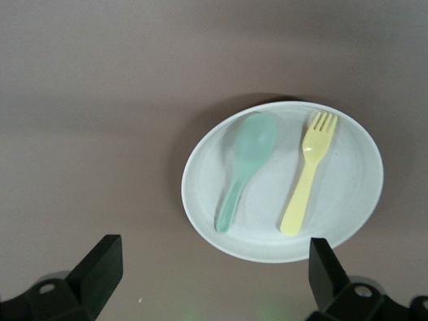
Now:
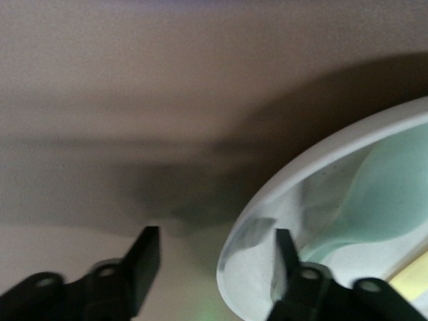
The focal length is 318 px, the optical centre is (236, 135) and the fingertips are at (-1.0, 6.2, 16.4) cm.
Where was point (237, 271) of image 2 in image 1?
[192, 196]
